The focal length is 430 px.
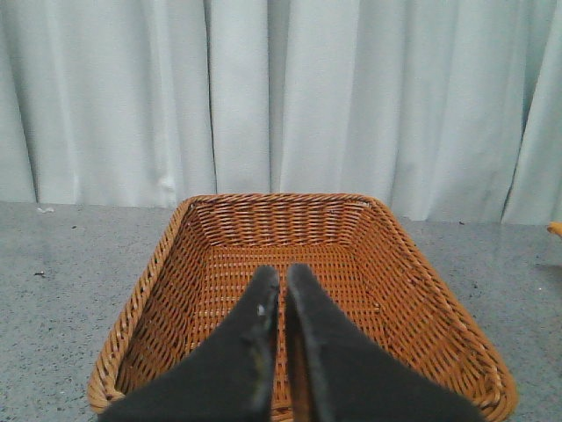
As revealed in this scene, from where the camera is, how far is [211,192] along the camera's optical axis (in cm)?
65.1

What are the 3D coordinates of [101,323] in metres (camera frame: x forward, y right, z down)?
(0.396, -0.163, 0.117)

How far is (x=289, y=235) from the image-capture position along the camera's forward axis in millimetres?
530

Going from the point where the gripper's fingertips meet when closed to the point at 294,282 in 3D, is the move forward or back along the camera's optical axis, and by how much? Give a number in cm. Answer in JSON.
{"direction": "back", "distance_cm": 1.8}

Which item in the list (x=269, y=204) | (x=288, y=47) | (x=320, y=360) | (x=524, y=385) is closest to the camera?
(x=320, y=360)

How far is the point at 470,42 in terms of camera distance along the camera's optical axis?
22.00 inches

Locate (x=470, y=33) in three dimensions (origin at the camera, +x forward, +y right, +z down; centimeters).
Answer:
(55.7, 24.0, -20.3)

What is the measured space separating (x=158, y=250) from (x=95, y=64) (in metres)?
0.338

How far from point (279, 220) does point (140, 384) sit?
0.935 ft

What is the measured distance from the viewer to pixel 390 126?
61.6cm

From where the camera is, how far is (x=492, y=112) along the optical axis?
0.581 metres

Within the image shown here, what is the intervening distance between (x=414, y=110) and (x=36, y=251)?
0.531m

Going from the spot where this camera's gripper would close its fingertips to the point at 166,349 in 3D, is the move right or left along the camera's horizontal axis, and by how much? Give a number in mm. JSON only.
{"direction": "left", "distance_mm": 85}

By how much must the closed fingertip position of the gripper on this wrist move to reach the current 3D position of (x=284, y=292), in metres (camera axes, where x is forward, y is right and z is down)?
(-0.019, 0.001, -0.011)

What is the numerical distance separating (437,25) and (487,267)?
0.321 m

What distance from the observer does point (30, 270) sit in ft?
1.582

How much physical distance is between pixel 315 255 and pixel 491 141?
0.981 ft

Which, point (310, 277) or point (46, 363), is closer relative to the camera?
point (310, 277)

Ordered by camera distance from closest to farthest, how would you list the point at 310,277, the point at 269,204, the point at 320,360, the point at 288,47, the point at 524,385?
the point at 320,360 → the point at 310,277 → the point at 524,385 → the point at 269,204 → the point at 288,47

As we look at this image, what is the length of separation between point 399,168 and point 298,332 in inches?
23.61

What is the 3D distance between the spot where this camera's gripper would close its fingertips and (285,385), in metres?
0.222

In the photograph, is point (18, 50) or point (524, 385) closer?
point (524, 385)

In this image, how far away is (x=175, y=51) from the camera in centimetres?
57.4

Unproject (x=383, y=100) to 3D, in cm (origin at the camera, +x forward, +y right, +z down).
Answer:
(60.5, 14.2, -12.9)

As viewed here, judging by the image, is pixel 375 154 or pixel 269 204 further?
pixel 375 154

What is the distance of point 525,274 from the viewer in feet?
1.670

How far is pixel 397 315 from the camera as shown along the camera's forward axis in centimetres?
37.0
